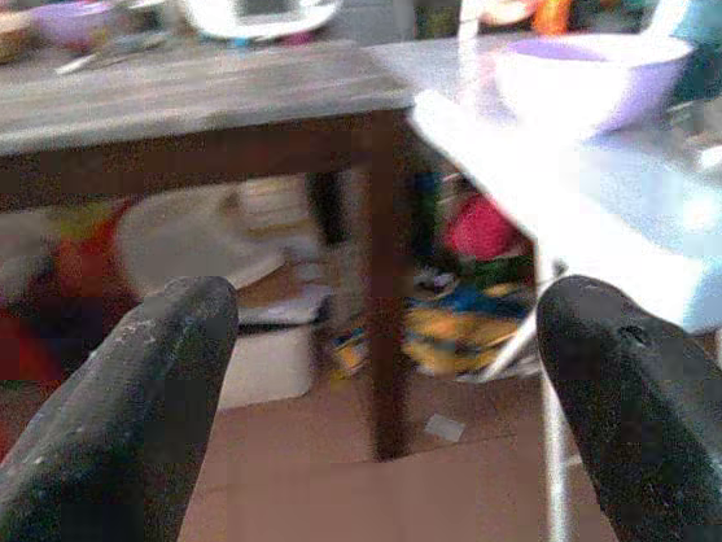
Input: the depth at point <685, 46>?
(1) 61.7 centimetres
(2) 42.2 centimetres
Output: 2
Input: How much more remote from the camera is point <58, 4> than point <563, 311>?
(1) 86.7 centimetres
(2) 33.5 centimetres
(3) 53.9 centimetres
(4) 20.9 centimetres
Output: 1
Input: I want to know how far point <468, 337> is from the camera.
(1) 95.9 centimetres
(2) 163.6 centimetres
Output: 1
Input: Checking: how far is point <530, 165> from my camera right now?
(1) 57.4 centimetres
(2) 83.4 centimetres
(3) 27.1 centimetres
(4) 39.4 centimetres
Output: 4
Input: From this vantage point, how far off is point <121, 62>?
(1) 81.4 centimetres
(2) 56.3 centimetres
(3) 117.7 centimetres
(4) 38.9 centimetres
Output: 1
